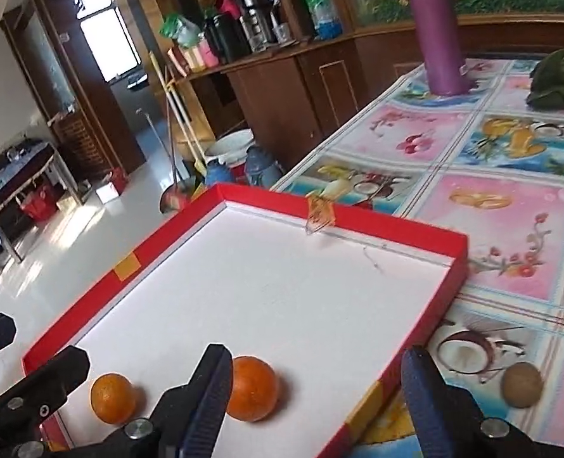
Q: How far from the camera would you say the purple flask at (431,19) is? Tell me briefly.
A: 445 mm or so.
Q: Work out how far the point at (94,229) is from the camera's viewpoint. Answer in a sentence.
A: It's 2770 mm away.
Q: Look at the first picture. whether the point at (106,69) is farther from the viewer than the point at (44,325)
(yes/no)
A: yes
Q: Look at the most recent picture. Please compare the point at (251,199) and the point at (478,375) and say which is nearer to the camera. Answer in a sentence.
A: That's the point at (478,375).
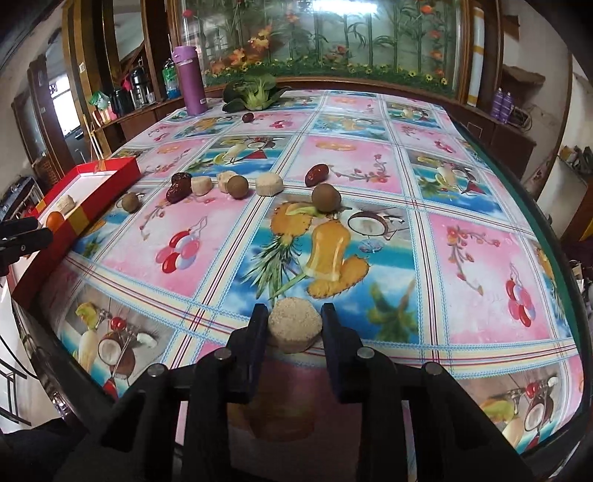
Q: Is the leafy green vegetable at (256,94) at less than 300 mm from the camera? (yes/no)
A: no
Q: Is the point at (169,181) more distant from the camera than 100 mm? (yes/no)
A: yes
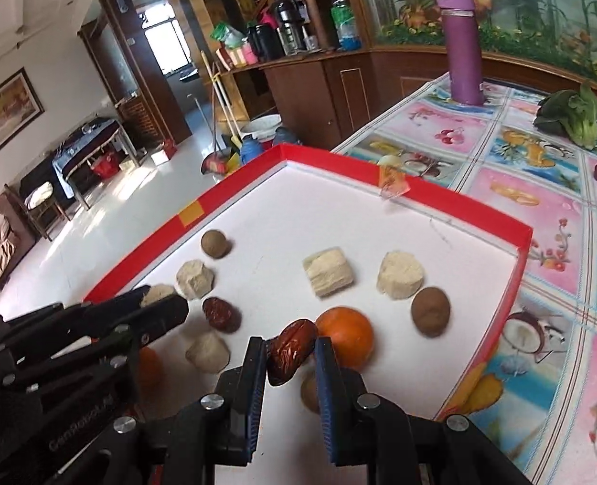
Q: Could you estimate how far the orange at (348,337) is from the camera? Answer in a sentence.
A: The orange at (348,337) sits about 129 mm away.
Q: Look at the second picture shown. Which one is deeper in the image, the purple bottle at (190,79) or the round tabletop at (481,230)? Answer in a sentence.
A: The purple bottle lies farther out.
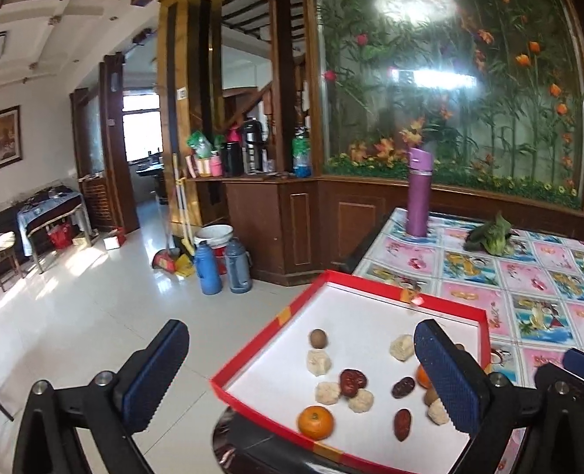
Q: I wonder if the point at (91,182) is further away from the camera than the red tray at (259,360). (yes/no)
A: yes
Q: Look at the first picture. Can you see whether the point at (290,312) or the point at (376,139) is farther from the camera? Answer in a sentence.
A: The farther one is the point at (376,139).
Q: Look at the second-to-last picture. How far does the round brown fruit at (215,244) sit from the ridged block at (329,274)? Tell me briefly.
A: Around 104 mm, point to point.
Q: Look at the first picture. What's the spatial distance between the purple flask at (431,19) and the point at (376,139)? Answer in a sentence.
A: The distance is about 199 mm.
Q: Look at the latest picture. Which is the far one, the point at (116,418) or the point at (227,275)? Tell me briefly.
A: Looks like the point at (227,275).
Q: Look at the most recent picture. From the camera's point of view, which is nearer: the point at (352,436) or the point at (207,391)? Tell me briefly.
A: The point at (352,436), I think.
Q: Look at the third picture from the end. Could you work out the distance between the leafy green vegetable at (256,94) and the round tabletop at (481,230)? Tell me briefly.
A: About 489 mm, straight-line.
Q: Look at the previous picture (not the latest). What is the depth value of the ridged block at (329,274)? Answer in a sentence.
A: It's about 172 mm away.
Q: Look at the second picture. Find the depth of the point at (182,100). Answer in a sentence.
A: I'd estimate 1182 mm.
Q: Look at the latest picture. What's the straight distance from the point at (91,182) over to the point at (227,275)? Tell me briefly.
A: Close to 3184 mm.
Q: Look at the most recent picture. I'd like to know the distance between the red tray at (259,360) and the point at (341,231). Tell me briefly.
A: About 1420 mm.
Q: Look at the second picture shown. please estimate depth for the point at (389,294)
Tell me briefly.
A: Depth: 135 mm.
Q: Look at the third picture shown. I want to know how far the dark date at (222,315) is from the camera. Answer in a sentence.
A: That's 176 mm.
